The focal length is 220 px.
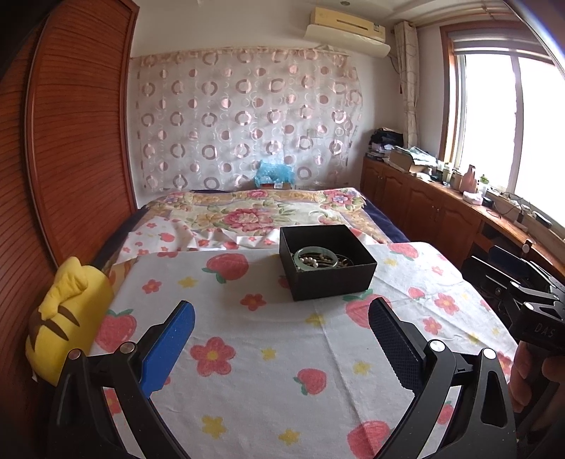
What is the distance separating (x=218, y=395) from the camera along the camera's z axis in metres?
0.180

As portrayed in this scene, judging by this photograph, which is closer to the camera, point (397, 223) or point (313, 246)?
point (313, 246)

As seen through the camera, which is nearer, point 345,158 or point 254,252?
point 254,252

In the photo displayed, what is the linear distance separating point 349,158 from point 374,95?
801mm

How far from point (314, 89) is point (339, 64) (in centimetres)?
40.7

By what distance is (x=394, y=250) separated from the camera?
17.38 inches

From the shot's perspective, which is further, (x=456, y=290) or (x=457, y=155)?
(x=457, y=155)

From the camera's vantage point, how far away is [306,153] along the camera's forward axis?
81.55 inches

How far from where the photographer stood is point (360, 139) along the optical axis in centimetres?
205.5

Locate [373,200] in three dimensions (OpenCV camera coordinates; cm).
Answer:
(95.0, -41.1, 210.5)

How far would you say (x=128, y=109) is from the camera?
1.457 m

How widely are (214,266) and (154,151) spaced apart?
2.030 m

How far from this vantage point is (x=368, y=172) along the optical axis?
7.034 feet

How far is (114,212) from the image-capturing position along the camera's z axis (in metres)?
0.897

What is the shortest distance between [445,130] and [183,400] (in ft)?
7.595

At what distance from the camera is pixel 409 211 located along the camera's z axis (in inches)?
62.28

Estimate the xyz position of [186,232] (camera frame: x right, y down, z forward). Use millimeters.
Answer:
(-445, -35, 939)

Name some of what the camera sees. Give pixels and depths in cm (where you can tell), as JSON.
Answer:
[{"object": "square black cardboard box", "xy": [327, 263]}, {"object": "strawberry-and-flower printed white cloth", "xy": [268, 353], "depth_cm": 23.5}]
